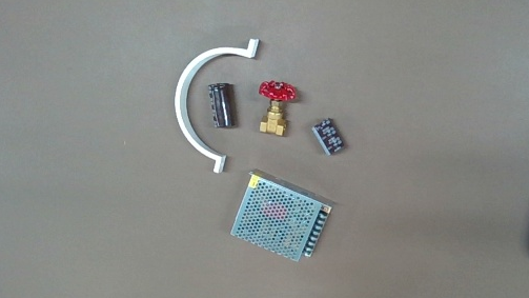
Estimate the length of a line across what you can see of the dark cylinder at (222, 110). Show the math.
True span: about 6.2 cm
Edges: (218, 83), (225, 127)
Apparent span = sqrt((225 - 218)^2 + (127 - 83)^2) = 45 px
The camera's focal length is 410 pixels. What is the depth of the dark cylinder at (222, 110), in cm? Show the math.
Depth = focal length * true span / apparent span = 410 * 6.2 / 45 = 56.5 cm
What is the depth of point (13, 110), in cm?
62.9
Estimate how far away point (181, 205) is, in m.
0.643
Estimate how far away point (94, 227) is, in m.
0.661
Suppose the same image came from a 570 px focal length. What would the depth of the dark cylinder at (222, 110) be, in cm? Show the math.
Depth = focal length * true span / apparent span = 570 * 6.2 / 45 = 78.5 cm
